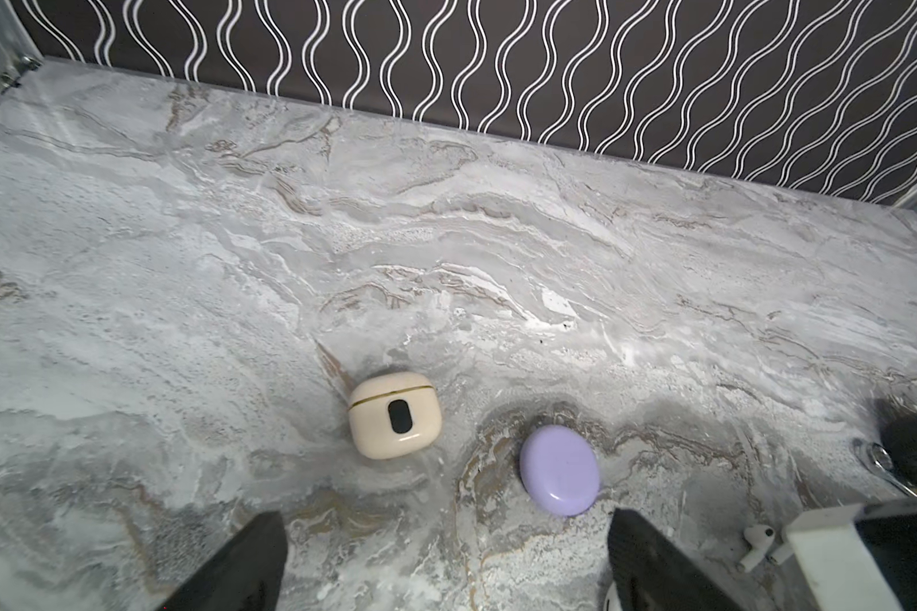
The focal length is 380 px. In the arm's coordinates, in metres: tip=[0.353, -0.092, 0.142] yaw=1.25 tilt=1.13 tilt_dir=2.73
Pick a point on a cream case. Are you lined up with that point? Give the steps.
Cream case: at (394, 416)
Where the gripper would land if lowered vertically: (395, 587)
Offset right in the image: about -0.008 m
Offset up in the image: about 0.076 m
Image right, in the arm's axes = (cos(yaw), sin(yaw)) = (cos(1.25), sin(1.25)) = (0.315, 0.949)
Image up, in the arm's axes = (-sin(yaw), cos(yaw)) = (-0.949, 0.315)
Move = offset right * image right + offset up * image up = -0.008 * (0.315, 0.949) + 0.076 * (-0.949, 0.315) = (-0.075, 0.016) m
New position = tip + move = (0.353, -0.092) + (-0.075, 0.016) = (0.278, -0.076) m
Length of the move = sqrt((-0.075)^2 + 0.016^2) = 0.077 m
Lined up (within 0.02 m)? 0.077 >= 0.02, so no
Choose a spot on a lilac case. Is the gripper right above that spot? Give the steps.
Lilac case: at (559, 469)
Where the gripper would land if lowered vertically: (395, 587)
Offset right in the image: about 0.091 m
Offset up in the image: about 0.055 m
Image right, in the arm's axes = (cos(yaw), sin(yaw)) = (cos(1.25), sin(1.25)) = (0.315, 0.949)
Image up, in the arm's axes = (-sin(yaw), cos(yaw)) = (-0.949, 0.315)
Move = offset right * image right + offset up * image up = 0.091 * (0.315, 0.949) + 0.055 * (-0.949, 0.315) = (-0.024, 0.104) m
New position = tip + move = (0.353, -0.092) + (-0.024, 0.104) = (0.329, 0.012) m
Length of the move = sqrt((-0.024)^2 + 0.104^2) = 0.107 m
Lined up (within 0.02 m)? 0.107 >= 0.02, so no
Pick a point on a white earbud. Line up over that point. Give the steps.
White earbud: at (759, 538)
Where the gripper would land if lowered vertically: (395, 587)
Offset right in the image: about 0.227 m
Offset up in the image: about 0.026 m
Image right, in the arm's axes = (cos(yaw), sin(yaw)) = (cos(1.25), sin(1.25)) = (0.315, 0.949)
Image up, in the arm's axes = (-sin(yaw), cos(yaw)) = (-0.949, 0.315)
Move = offset right * image right + offset up * image up = 0.227 * (0.315, 0.949) + 0.026 * (-0.949, 0.315) = (0.047, 0.224) m
New position = tip + move = (0.353, -0.092) + (0.047, 0.224) = (0.400, 0.132) m
Length of the move = sqrt(0.047^2 + 0.224^2) = 0.229 m
Lined up to begin with (within 0.02 m)? 0.229 >= 0.02, so no
